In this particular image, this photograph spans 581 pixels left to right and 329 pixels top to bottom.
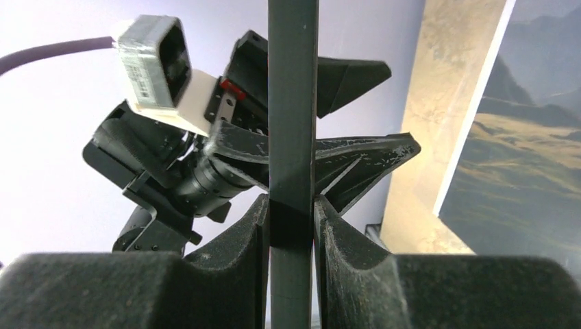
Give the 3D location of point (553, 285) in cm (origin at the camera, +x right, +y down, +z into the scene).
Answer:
(2.8, 1.2, 3.2)

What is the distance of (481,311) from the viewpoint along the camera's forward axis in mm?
30

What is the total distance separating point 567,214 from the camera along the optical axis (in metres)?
0.29

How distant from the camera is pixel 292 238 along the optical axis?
133mm

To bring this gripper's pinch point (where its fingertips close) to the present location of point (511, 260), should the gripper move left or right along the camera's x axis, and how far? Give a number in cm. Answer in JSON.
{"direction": "right", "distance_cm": 2.6}

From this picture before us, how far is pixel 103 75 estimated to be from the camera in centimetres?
46.1

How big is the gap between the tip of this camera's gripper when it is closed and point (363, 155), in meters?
0.05

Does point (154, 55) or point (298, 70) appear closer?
point (298, 70)

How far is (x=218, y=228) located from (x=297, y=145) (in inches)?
20.82

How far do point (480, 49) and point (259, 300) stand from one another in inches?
16.69

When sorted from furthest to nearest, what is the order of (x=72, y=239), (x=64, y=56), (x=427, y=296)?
(x=72, y=239)
(x=64, y=56)
(x=427, y=296)

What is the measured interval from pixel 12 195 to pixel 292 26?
0.64m

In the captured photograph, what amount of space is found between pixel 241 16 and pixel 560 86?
16.56 inches

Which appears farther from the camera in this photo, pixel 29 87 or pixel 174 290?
pixel 29 87

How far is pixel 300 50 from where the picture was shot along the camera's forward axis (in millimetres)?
114

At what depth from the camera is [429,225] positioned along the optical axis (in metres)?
0.49

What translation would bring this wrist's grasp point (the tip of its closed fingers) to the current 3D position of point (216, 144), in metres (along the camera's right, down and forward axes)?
(-0.040, -0.028, 0.006)

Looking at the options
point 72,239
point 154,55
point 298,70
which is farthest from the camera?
point 72,239

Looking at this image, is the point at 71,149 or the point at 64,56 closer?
the point at 64,56

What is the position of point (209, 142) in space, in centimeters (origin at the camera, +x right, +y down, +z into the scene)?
(-4.6, -1.5, 15.8)

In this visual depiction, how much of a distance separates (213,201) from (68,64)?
14.92 inches

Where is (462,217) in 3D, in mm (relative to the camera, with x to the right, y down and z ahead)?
(235, 68, 418)

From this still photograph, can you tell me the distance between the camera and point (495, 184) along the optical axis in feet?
1.20

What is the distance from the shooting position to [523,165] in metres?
0.33

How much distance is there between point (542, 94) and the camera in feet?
1.00

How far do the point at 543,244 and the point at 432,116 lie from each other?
0.767 ft

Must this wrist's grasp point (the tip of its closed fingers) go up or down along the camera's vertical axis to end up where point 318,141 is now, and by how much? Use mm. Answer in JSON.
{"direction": "up", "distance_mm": 32}
